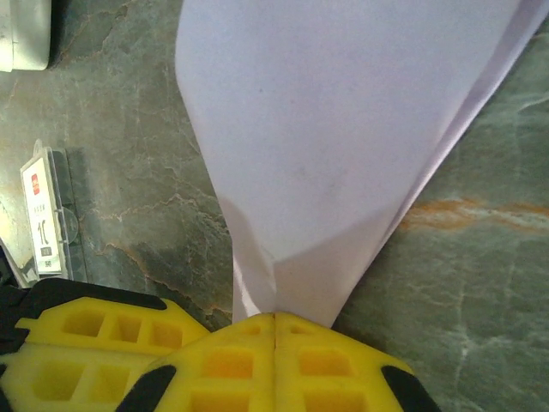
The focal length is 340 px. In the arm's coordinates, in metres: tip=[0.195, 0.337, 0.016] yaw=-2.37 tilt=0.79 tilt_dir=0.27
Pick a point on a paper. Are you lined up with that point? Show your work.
Paper: pixel (328, 107)
Spot straight below the gripper: (283, 326)
Error right in the image ≈ 0.015 m
Error up in the image ≈ 0.058 m
Image right, in the arm's axes = (cos(yaw), sin(yaw)) = (cos(-2.37), sin(-2.37)) = (-0.717, -0.697)
Image up, in the arm's axes = (-sin(yaw), cos(yaw)) = (0.697, -0.717)
Move = error right * image right + error up * image up = 0.015 * (-0.717, -0.697) + 0.058 * (0.697, -0.717) = (0.030, -0.052) m
New position = tip + move = (0.195, 0.337) + (0.030, -0.052) = (0.225, 0.285) m
Distance to move = sqrt(0.030^2 + (-0.052)^2) = 0.060 m
Lined up (within 0.02 m)? 0.060 >= 0.02, so no
